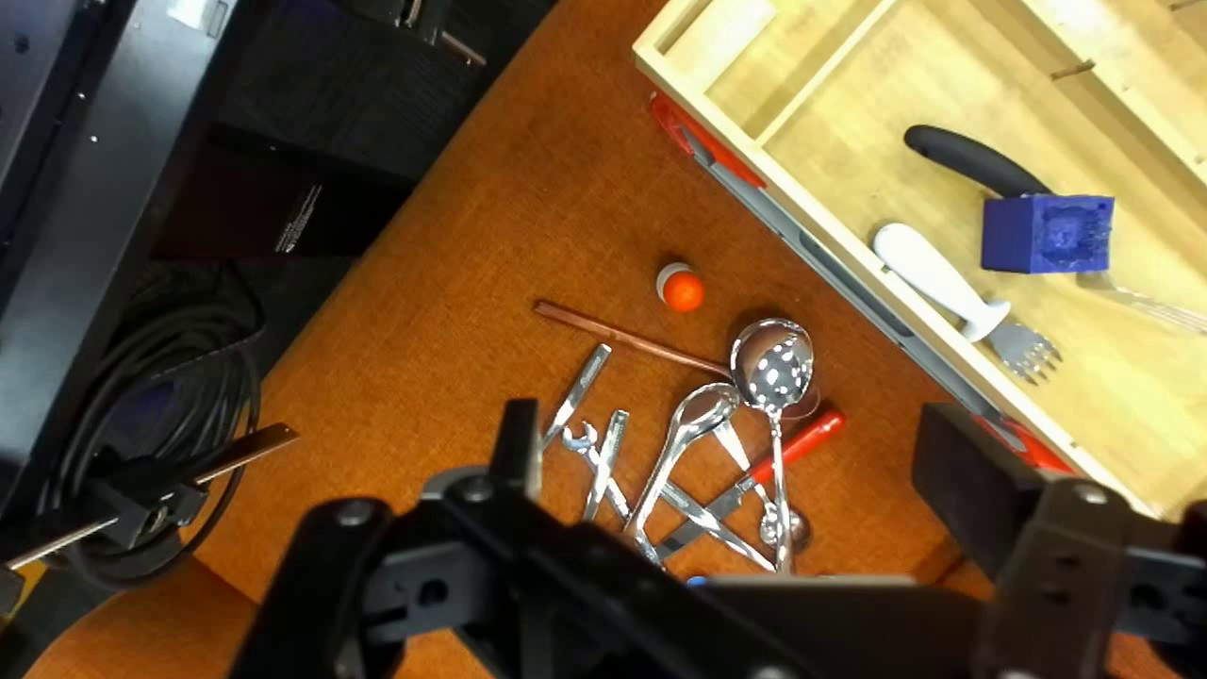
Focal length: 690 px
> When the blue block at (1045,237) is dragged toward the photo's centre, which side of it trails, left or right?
right
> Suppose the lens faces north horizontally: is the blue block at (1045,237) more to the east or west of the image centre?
east
